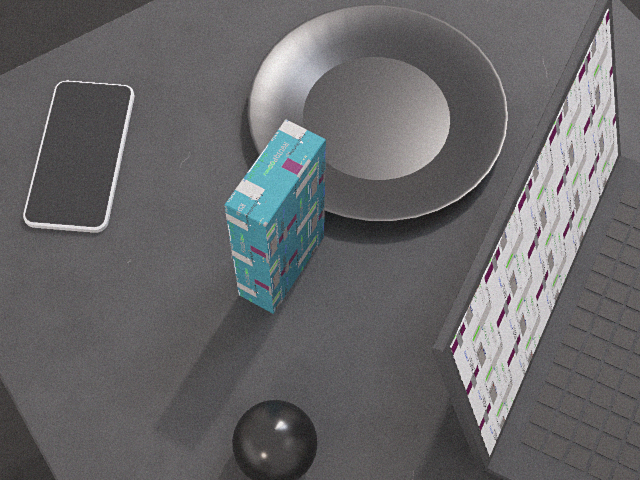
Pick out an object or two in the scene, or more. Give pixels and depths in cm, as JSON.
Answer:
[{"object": "plate", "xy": [384, 108], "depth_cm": 97.9}, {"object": "phone", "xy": [79, 157], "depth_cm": 94.7}]

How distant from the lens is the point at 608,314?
2.866 ft

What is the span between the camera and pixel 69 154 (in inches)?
37.35

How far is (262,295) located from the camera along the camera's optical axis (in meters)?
0.86

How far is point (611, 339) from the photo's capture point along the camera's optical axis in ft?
2.84

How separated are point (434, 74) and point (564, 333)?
0.29 metres

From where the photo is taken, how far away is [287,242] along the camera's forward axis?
32.09 inches

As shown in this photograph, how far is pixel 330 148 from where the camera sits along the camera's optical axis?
95.8cm

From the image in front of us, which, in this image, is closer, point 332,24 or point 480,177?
point 480,177

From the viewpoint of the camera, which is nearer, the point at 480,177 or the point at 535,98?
the point at 480,177

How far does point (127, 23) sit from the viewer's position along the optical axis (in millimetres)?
1029

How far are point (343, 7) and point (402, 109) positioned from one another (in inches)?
4.89

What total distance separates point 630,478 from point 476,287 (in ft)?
0.81

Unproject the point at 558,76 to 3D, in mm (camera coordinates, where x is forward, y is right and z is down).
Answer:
(1002, 234, -160)

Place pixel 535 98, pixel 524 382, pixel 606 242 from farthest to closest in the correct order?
pixel 535 98 → pixel 606 242 → pixel 524 382

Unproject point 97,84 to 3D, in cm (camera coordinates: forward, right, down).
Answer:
(98.5, -21.4, -15.0)

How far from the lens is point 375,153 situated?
95.6cm

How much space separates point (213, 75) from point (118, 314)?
263mm
